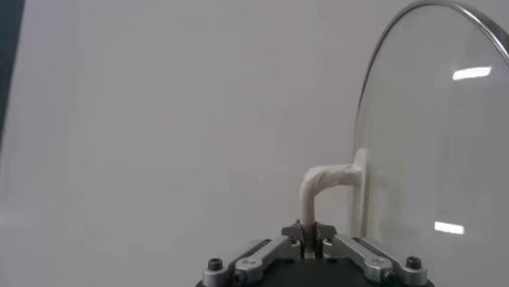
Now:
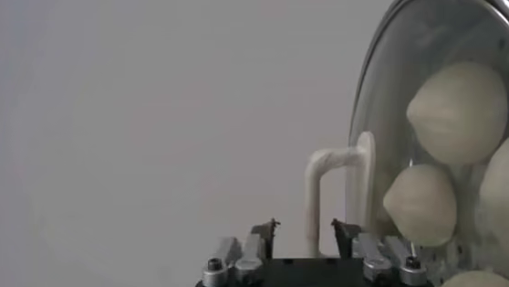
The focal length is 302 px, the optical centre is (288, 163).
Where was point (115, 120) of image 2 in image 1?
[279, 56]
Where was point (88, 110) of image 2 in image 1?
[259, 46]
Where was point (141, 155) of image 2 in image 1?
[295, 88]
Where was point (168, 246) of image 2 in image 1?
[303, 170]
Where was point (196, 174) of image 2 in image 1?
[339, 111]
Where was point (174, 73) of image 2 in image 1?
[334, 22]
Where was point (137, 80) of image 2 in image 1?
[302, 26]
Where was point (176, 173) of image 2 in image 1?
[322, 107]
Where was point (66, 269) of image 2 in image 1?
[219, 171]
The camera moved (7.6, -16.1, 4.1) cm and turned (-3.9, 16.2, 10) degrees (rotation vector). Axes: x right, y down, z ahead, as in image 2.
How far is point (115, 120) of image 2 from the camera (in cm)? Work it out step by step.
Match in image 1: (279, 56)
Lens distortion: small
Without the rotation = (279, 56) rotated by (3.9, -16.2, -10) degrees = (167, 36)
Parallax in y = 36 - 120 = -84 px
Pixels from centre = 36 - 163 = -127 px
Depth = (focal length * move down - pixels from centre * move ahead) / parallax = (302 * (-16.1) - (-127) * 4.1) / (-84) = (-4862.2 - (-520.7)) / (-84) = -4341.5 / (-84) = 51.7 cm
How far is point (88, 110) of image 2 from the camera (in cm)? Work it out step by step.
Match in image 1: (259, 46)
Lens distortion: small
Without the rotation = (259, 46) rotated by (3.9, -16.2, -10) degrees = (141, 26)
Parallax in y = 26 - 110 = -84 px
Pixels from centre = 26 - 163 = -137 px
Depth = (focal length * move down - pixels from centre * move ahead) / parallax = (302 * (-16.1) - (-137) * 4.1) / (-84) = (-4862.2 - (-561.7)) / (-84) = -4300.5 / (-84) = 51.2 cm
